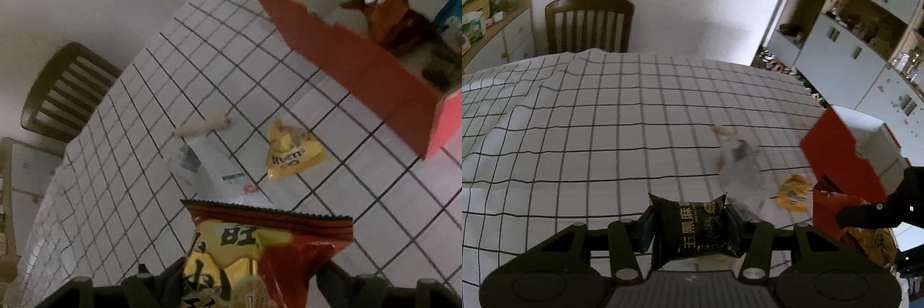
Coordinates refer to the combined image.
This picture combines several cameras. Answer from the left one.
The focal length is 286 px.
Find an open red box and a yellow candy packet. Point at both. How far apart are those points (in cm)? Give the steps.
Open red box: pixel (369, 69), depth ≈ 17.5 cm
Yellow candy packet: pixel (293, 157), depth ≈ 25.3 cm
Gap across the image ≈ 7.2 cm
Depth gap = 25.3 − 17.5 = 7.8 cm
Straight-line distance = √(gap across the image² + depth gap²) = √(7.2² + 7.8²) = 10.6 cm
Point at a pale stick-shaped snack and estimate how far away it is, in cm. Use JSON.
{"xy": [205, 125], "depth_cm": 33.2}
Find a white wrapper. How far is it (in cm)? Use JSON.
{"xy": [216, 173], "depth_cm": 27.0}
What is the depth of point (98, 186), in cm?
42.7
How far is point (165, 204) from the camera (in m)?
0.343
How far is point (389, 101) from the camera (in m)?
0.190
